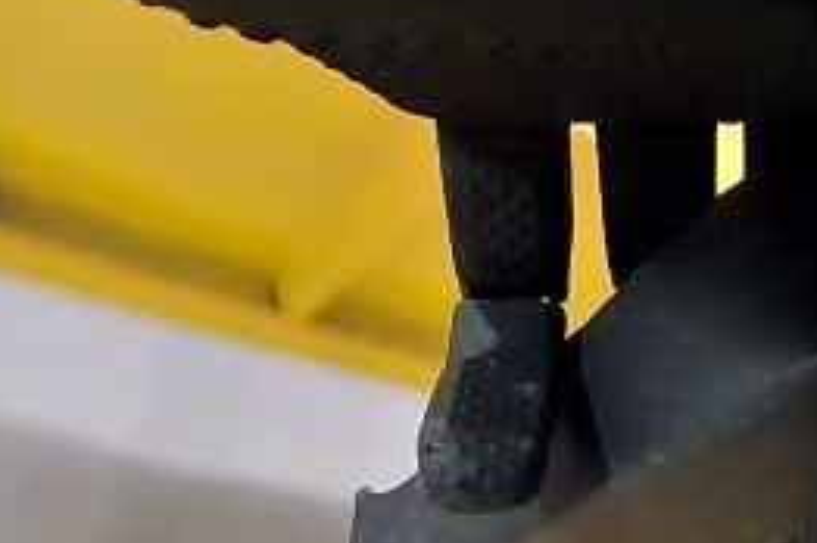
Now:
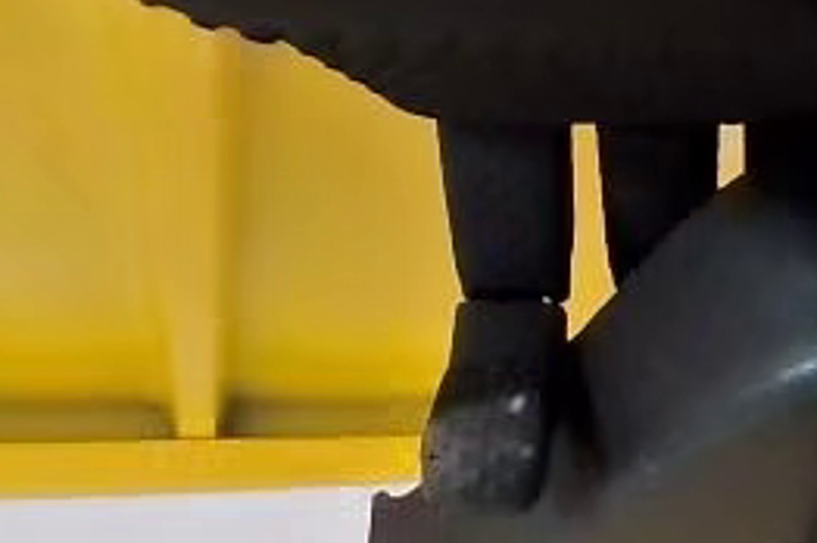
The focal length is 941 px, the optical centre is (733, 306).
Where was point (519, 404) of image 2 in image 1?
moved
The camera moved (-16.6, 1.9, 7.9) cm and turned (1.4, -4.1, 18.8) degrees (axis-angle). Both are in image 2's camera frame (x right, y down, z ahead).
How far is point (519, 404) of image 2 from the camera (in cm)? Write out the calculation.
Same point in image 1: it moved, so can't triangulate
Depth ≈ 11.6 cm
